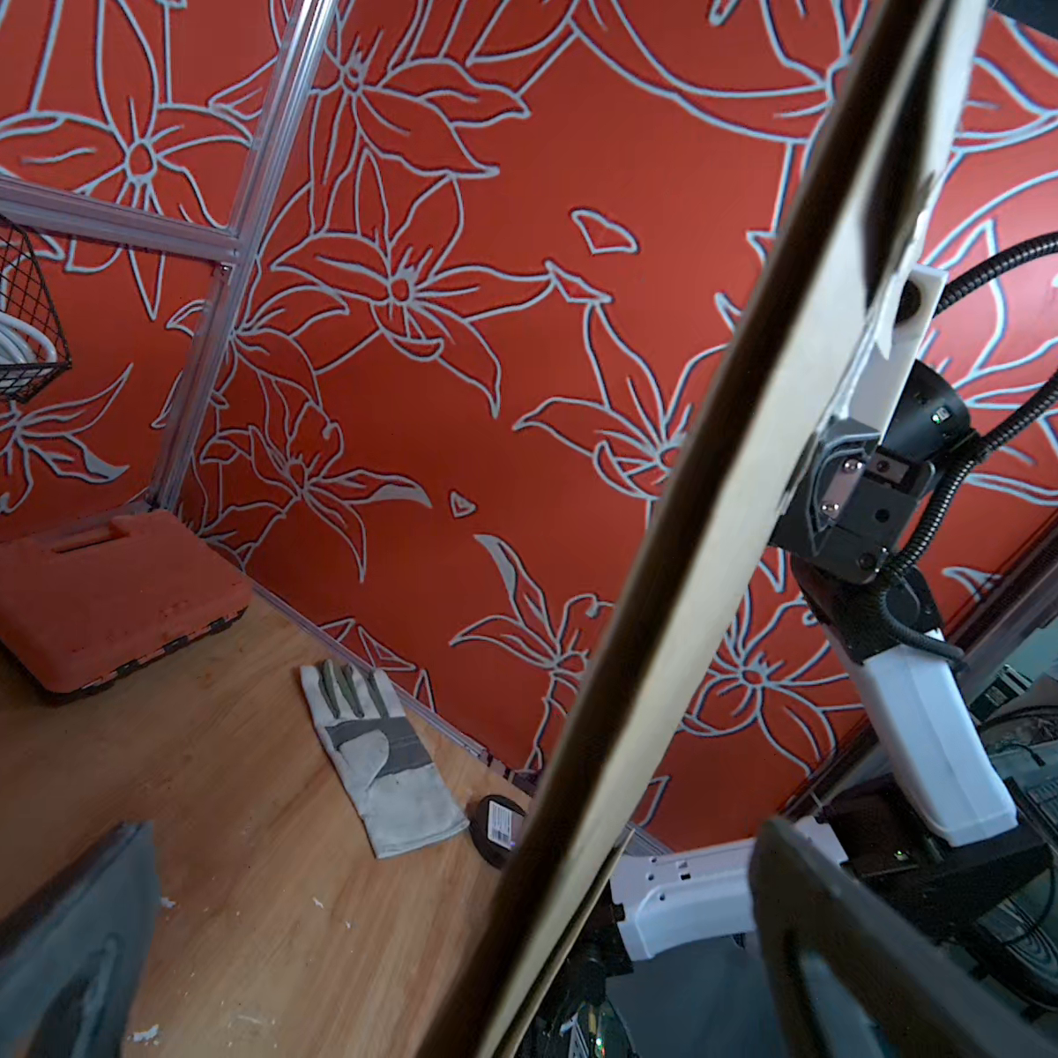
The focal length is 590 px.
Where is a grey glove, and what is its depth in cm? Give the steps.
Pixel: (369, 740)
Edges: (335, 663), (424, 845)
Size in pixels = √((424 − 335)² + (845 − 663)²) = 203 px
Actual size ≈ 25.3 cm
Depth = focal length × actual size / size in pixels = 590 × 25.3 / 203 = 73.5 cm
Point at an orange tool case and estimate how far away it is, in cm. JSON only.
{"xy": [93, 600], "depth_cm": 64.8}
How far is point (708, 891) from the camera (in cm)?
52.6
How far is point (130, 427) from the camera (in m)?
0.848
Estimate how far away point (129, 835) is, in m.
0.091
